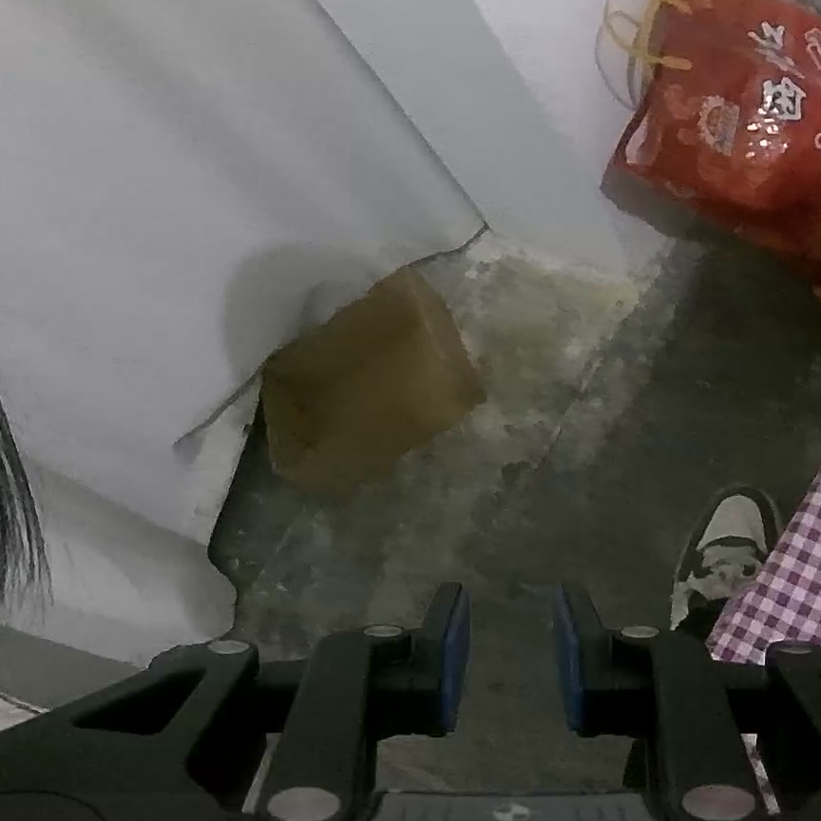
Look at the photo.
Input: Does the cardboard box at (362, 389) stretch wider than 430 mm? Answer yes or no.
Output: No.
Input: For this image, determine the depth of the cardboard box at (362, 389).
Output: Approximately 103.3 cm.
